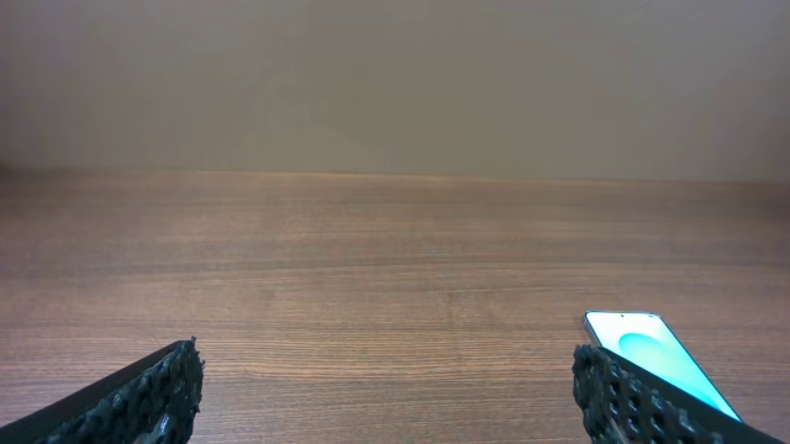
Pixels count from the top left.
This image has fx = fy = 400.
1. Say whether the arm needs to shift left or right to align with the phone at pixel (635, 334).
right
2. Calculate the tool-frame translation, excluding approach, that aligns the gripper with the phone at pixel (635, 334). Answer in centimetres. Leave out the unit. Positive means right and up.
(20.6, -16.4)
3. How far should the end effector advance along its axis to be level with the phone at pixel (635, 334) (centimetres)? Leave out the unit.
19.4
